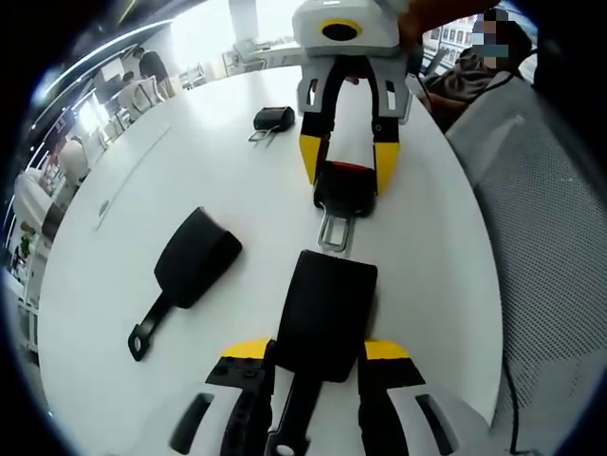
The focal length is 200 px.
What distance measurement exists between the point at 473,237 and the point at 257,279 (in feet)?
0.669

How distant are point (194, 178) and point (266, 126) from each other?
0.116 meters

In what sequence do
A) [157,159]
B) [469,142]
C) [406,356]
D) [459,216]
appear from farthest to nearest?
[157,159] > [469,142] > [459,216] > [406,356]

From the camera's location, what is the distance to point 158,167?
9.49 inches

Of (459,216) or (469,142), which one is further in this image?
(469,142)

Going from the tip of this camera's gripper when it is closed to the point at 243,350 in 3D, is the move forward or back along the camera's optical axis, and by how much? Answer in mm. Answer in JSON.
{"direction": "back", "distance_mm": 30}

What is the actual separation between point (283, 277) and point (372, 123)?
145mm

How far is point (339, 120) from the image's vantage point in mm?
254

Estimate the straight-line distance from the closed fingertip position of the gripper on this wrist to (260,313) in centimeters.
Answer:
4.6

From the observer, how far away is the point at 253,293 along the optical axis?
141mm

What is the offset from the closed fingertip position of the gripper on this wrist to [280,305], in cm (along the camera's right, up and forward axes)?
(-2.7, 1.5, 2.1)

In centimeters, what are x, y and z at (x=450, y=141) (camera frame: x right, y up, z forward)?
(22.1, 16.4, 23.6)

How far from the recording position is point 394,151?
0.144 metres

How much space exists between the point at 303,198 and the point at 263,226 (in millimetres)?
46

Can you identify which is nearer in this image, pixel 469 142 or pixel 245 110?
pixel 469 142

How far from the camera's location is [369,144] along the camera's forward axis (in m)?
0.220

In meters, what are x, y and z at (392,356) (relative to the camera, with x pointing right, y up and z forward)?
(0.038, -0.054, 0.080)

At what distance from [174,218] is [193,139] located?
18.1 cm

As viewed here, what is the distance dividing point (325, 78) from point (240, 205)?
5.68 inches

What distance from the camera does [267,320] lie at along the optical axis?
132 mm

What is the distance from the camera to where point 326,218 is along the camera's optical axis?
0.165 metres

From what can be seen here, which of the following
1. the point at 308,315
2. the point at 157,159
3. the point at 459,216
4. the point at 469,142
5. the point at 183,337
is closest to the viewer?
the point at 308,315

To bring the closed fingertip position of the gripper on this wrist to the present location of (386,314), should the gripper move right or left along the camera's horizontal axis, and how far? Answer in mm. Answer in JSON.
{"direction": "right", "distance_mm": 48}

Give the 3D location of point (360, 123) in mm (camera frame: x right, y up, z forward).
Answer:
(69, 174, 249)

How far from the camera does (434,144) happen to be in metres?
0.225

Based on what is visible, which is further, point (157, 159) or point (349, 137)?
point (157, 159)

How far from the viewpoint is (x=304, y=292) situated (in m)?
0.107
